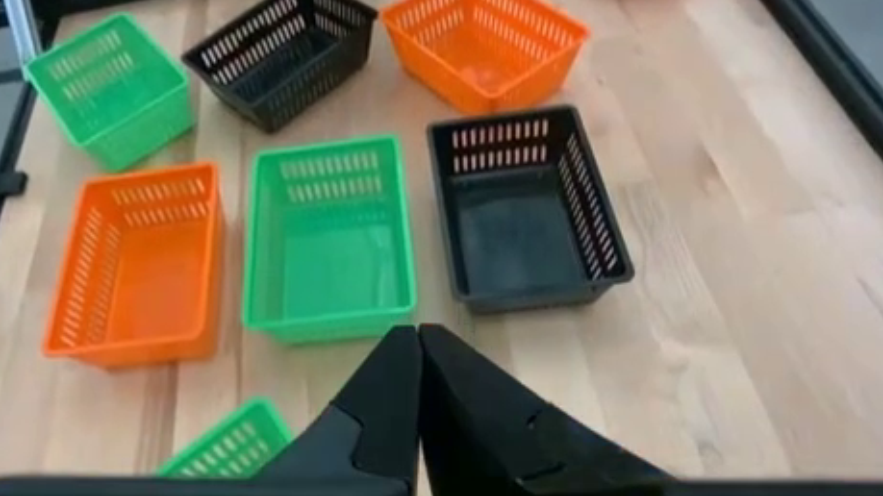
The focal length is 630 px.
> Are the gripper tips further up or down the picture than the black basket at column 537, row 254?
down
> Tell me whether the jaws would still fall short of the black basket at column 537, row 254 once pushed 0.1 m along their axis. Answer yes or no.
yes
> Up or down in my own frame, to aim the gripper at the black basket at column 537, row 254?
down
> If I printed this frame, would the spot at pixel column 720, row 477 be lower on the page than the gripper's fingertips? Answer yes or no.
yes
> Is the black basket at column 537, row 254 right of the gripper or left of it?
right
